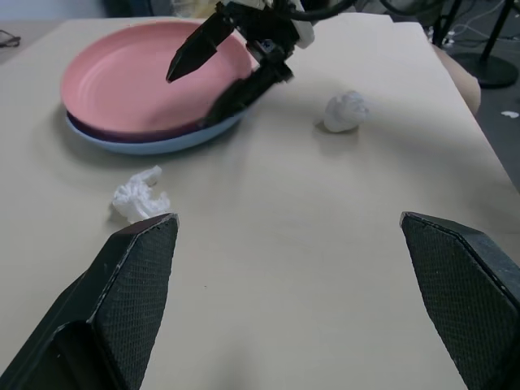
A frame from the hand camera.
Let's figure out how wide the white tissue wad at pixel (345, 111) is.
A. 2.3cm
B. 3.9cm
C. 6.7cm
B
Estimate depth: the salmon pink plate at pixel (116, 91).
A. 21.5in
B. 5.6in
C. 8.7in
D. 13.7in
D
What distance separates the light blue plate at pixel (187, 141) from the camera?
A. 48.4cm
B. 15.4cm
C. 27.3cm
C
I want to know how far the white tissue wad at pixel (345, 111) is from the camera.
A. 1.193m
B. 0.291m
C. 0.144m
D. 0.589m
B
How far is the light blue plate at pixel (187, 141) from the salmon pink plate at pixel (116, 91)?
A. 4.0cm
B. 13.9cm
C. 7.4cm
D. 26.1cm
B
